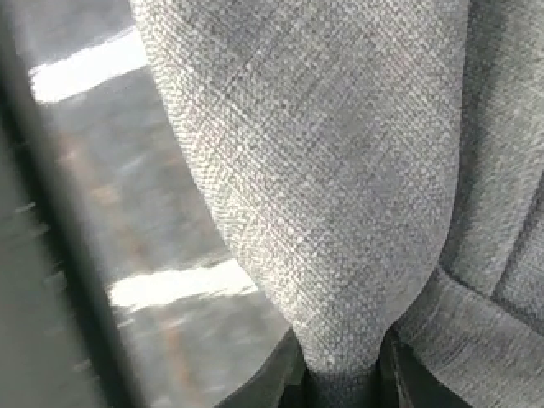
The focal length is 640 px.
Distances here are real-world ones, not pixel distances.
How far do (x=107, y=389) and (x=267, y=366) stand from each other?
0.121 metres

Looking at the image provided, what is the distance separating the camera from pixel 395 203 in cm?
11.7

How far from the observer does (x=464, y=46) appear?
0.381ft

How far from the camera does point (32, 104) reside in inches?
7.99

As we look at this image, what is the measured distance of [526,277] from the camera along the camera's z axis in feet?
0.410

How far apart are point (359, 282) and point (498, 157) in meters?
0.036

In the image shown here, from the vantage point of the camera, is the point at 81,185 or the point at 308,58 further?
the point at 81,185

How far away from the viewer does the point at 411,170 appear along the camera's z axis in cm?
11.7

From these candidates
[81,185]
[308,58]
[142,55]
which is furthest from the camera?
[81,185]

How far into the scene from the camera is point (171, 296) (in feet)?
0.623

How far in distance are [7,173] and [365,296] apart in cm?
14.4

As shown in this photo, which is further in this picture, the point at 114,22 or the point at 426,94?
the point at 114,22

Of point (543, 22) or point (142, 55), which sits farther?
point (142, 55)

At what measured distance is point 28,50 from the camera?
196 millimetres

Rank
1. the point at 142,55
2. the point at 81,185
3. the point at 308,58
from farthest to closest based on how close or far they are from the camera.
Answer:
1. the point at 81,185
2. the point at 142,55
3. the point at 308,58

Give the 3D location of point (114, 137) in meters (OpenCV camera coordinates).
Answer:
(-0.043, -0.018, 0.186)

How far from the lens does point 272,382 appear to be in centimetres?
10.8

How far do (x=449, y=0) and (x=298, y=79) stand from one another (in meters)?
0.030

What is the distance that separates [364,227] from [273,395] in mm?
34

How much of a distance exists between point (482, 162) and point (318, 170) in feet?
0.113

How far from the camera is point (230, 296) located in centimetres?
17.8

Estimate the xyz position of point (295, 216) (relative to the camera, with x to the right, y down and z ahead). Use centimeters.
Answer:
(0.4, 0.2, 11.5)

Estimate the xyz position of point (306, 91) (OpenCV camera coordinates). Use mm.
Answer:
(6, -19, 112)
